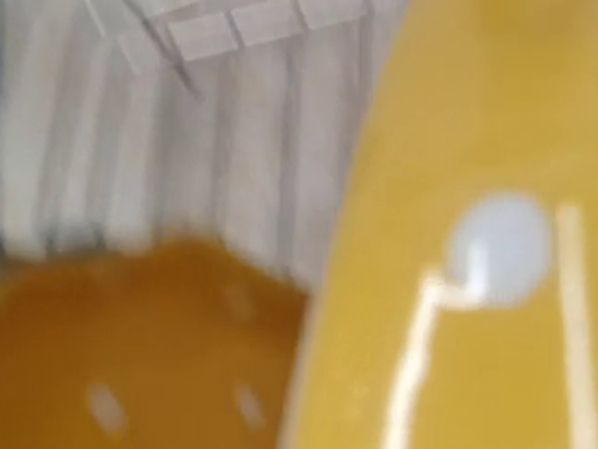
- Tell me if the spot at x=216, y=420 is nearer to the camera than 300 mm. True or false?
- true
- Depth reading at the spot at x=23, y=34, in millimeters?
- 500 mm or so.
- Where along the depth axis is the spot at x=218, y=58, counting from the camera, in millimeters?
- It's 424 mm away.
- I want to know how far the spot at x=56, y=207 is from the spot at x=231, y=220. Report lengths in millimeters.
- Approximately 98 mm.
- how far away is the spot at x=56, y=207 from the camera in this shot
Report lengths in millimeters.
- 431 mm, roughly.
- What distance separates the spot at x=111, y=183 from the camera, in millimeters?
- That's 421 mm.
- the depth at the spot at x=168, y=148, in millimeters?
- 414 mm.
